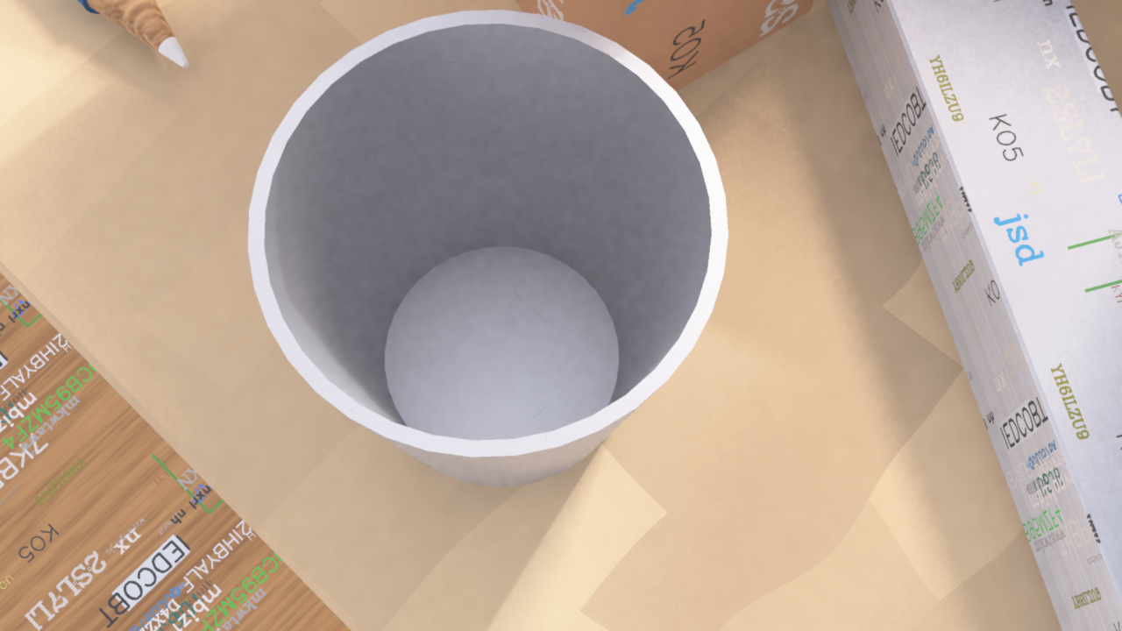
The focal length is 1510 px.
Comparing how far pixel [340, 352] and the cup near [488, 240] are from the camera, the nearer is pixel [340, 352].
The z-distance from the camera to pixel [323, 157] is 0.30 m.
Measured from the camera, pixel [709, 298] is 0.28 m away.
